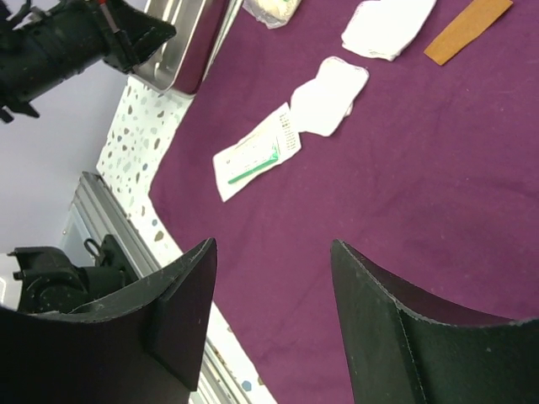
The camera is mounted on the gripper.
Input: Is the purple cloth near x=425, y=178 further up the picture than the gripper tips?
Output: Yes.
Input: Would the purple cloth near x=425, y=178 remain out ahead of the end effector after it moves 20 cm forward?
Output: No.
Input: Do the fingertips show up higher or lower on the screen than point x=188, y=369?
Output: The fingertips are higher in the picture.
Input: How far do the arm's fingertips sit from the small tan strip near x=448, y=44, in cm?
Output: It's 22.2 cm.
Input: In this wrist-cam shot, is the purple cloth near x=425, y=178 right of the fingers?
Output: Yes.
